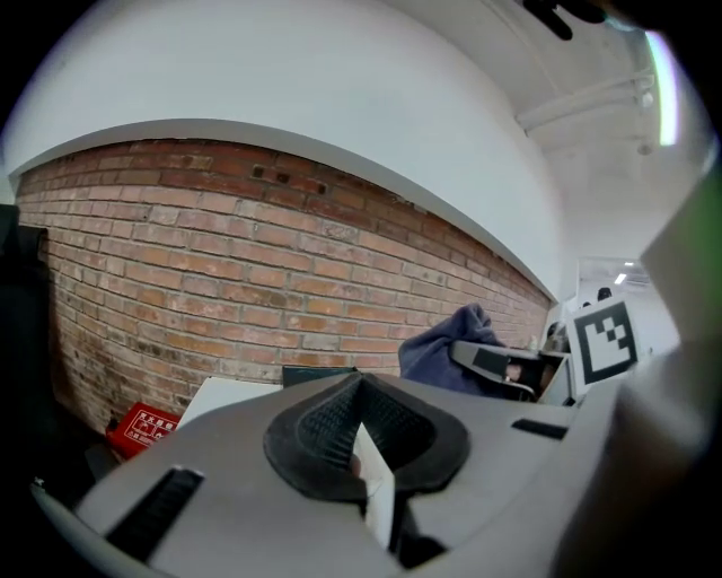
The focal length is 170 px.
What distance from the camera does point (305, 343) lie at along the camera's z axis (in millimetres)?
501

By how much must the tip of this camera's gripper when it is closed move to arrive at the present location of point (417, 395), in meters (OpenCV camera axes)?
(0.021, 0.000, -0.035)

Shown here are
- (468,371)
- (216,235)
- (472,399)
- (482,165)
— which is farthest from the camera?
(482,165)

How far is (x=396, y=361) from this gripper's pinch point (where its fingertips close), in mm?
592

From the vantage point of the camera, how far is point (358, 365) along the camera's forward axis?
575mm

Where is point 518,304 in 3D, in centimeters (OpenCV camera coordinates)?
(124.8, 12.4, 106.3)

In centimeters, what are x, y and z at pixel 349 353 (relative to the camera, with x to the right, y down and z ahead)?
(-3.9, 22.3, 55.8)

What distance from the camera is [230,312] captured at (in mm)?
414

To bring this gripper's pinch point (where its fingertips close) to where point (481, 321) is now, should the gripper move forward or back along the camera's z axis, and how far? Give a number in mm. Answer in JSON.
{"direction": "forward", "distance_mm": 56}

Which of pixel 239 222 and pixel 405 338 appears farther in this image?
pixel 405 338

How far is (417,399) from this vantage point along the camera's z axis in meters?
0.071

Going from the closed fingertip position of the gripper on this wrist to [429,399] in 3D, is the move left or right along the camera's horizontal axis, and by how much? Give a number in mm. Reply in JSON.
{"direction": "right", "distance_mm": 25}

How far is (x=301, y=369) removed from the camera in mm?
485

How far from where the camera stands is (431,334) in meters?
0.201

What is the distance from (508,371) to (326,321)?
0.470 metres

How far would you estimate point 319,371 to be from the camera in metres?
0.500

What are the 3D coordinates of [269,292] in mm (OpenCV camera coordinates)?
(-260, 12, 450)

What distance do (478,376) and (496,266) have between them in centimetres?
102.2

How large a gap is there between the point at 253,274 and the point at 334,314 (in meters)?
0.267

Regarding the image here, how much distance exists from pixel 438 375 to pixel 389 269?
0.438 m

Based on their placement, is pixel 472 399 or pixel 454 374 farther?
pixel 454 374

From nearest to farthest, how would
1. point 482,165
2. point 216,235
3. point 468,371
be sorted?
1. point 468,371
2. point 216,235
3. point 482,165

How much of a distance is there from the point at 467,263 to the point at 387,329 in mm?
518

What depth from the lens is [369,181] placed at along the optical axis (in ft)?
1.553

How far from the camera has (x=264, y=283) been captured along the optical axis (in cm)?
44.3

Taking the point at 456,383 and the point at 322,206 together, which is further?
the point at 322,206

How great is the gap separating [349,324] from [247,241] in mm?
396
